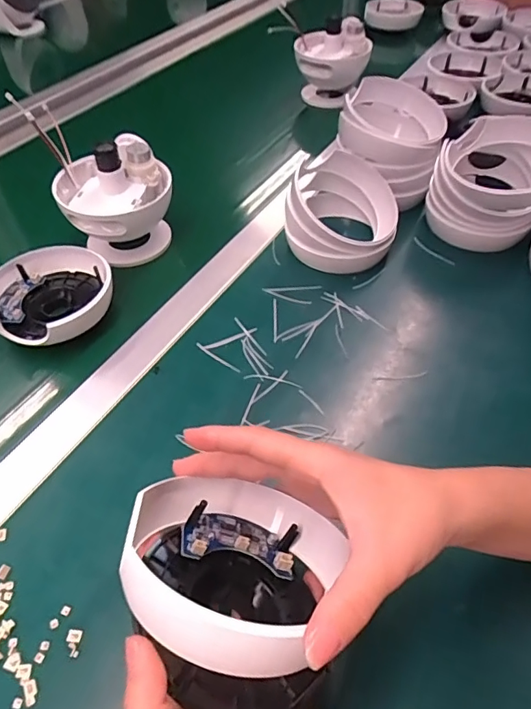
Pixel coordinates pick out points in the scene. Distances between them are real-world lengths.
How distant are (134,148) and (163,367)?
23.9 cm

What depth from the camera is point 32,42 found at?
109.2 centimetres

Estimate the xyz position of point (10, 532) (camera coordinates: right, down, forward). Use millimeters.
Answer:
(-176, 123, 333)

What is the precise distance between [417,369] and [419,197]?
0.26 meters

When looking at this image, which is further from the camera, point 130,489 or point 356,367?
point 356,367

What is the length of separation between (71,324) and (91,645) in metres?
0.26

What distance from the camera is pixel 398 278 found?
51.7 cm

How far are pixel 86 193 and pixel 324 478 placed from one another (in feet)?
1.37

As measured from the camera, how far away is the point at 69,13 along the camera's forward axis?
1312 mm

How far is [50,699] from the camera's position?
0.27 meters

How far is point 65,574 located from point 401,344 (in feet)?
1.06

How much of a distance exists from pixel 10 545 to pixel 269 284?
31.6 centimetres

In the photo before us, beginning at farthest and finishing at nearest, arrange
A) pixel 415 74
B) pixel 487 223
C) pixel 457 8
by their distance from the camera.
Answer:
pixel 457 8 → pixel 415 74 → pixel 487 223

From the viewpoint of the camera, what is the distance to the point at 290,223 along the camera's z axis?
1.632ft

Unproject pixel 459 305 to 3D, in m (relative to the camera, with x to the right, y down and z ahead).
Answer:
(0.194, -0.049, 0.484)

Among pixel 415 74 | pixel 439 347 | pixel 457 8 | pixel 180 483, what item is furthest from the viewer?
pixel 457 8

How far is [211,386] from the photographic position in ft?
1.36

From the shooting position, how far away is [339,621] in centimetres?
18.0

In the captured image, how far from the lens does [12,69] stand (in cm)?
113.5

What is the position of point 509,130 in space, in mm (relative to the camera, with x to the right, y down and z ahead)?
(264, -242, 523)

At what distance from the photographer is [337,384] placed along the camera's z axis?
412 millimetres

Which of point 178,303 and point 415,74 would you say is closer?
point 178,303
